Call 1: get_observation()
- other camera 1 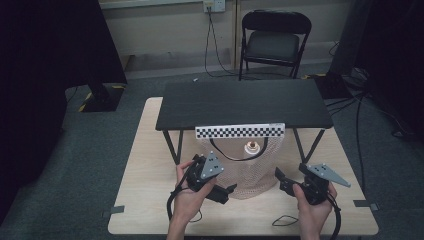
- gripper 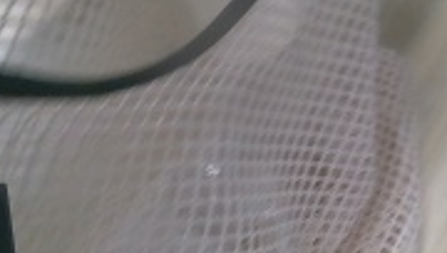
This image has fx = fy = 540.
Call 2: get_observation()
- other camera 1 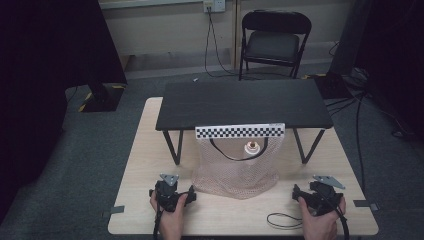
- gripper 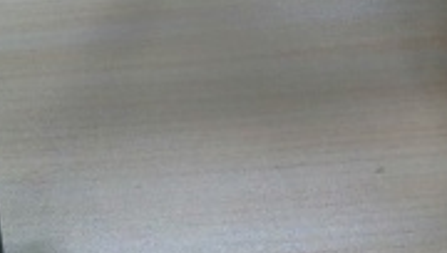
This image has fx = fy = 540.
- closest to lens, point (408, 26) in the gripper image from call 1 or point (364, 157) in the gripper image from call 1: point (364, 157) in the gripper image from call 1
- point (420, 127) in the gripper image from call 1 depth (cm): 27.7
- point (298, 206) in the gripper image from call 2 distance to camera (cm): 9.7
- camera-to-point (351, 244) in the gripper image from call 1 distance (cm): 23.2
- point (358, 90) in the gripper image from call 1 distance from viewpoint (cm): 27.4
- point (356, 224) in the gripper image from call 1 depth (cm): 23.7
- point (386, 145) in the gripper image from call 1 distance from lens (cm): 25.5
